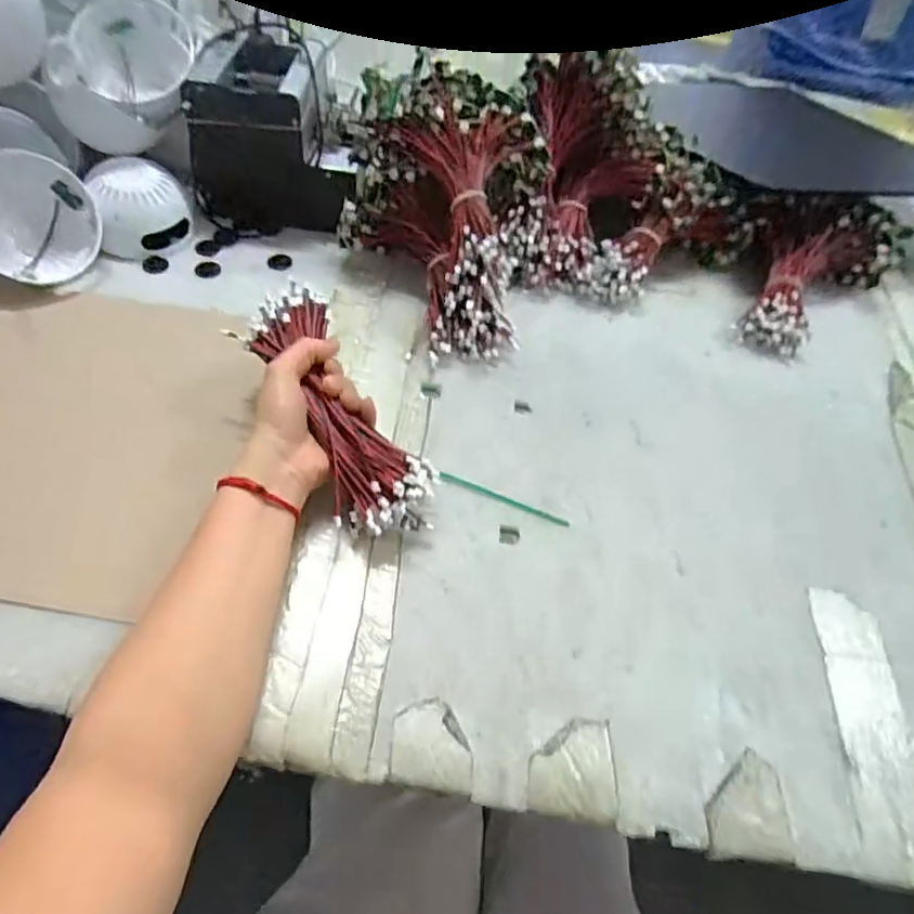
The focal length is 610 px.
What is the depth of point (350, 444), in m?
0.450
